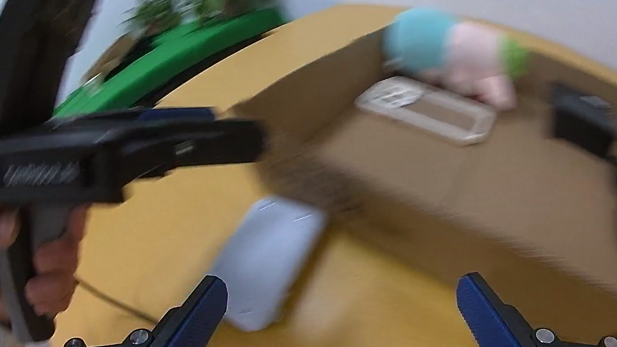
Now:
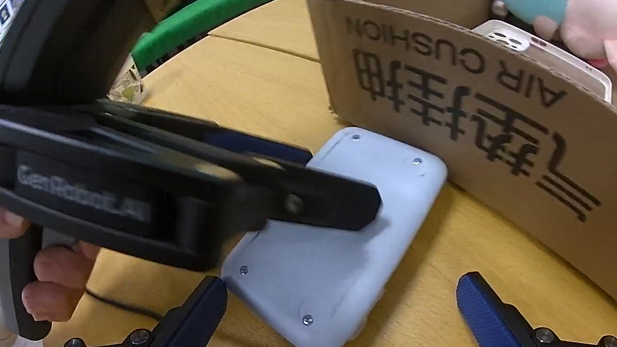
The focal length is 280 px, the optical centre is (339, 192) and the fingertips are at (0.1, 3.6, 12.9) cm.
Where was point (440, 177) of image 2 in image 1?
[322, 222]
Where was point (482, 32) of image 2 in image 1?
[369, 94]
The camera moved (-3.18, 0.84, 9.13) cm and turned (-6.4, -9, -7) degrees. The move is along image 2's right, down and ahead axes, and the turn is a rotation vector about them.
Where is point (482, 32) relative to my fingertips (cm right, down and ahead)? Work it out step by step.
In image 1: (369, 94)
Lens distortion: too large to triangulate
Depth by eye: about 22.3 cm
Right of the camera: about 14.5 cm
Down from the camera: about -16.3 cm
From the fingertips = (right, down, depth) - fingertips = (14.5, -16.3, 22.3) - (0.1, 3.6, 12.9) = (14.4, -19.9, 9.4) cm
If I closed now, would that point be between the fingertips? no
